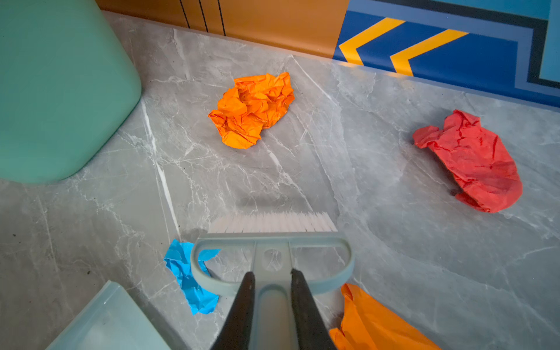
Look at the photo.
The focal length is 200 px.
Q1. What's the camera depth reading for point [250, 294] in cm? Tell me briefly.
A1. Looks like 7.1 centimetres.

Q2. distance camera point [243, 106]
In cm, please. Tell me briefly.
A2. 24.4 centimetres or so.

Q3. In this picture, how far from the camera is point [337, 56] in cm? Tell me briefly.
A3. About 34.1 centimetres.

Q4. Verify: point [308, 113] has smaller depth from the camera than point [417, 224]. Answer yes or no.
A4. no

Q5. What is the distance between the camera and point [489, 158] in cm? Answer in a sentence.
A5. I'd estimate 23.0 centimetres.

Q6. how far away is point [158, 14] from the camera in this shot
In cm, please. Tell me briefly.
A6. Close to 37.5 centimetres.

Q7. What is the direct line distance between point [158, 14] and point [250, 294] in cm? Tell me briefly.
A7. About 48.8 centimetres, straight-line.

